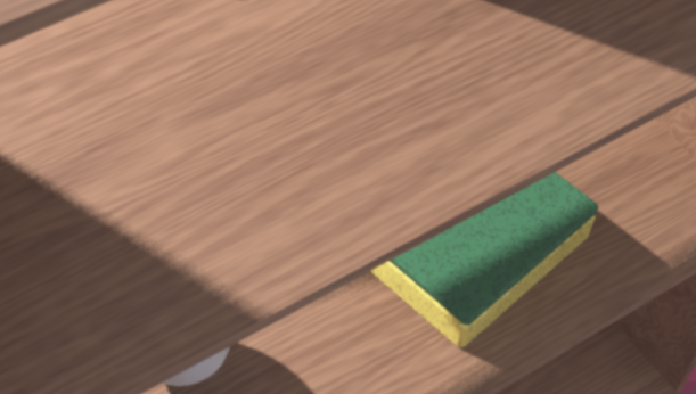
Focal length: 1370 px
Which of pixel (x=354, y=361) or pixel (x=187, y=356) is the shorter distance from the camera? pixel (x=187, y=356)
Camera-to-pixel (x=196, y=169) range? 49.9 cm
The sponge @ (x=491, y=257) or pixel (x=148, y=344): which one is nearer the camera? pixel (x=148, y=344)
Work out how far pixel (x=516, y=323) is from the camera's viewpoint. 68.2 cm
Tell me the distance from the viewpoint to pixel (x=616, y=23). 55.6 cm
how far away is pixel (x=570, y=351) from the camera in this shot 88.6 cm
